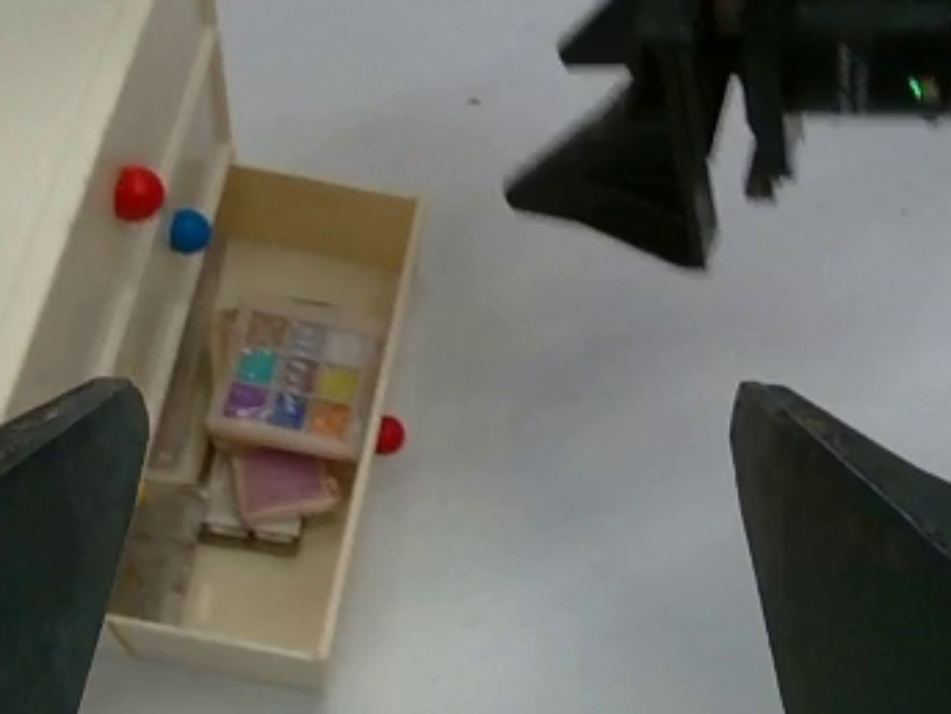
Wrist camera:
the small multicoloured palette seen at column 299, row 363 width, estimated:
7 centimetres.
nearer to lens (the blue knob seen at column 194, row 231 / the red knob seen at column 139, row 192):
The red knob.
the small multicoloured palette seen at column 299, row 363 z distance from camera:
51 centimetres.
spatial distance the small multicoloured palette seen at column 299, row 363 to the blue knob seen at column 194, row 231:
9 centimetres.
